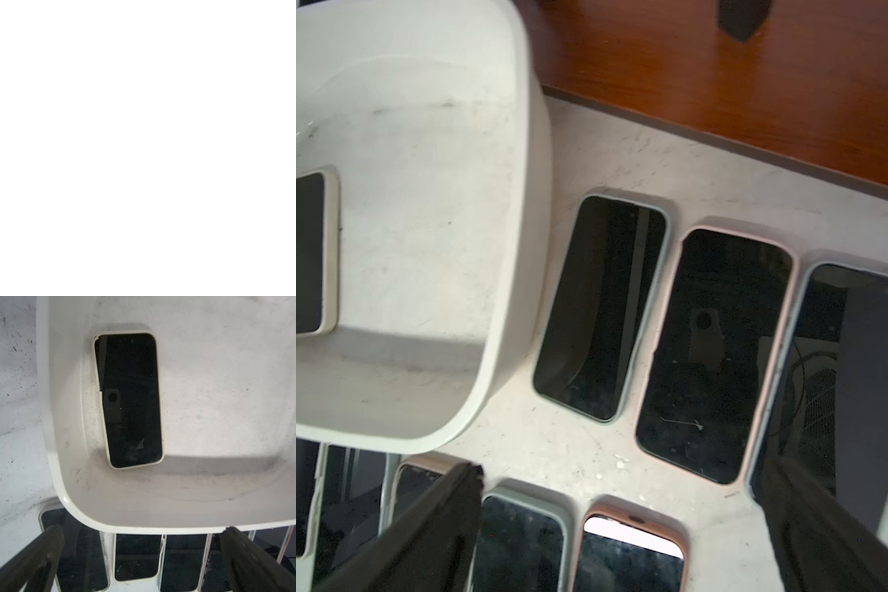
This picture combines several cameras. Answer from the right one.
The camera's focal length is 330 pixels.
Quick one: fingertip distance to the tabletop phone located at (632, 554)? approx. 0.171 m
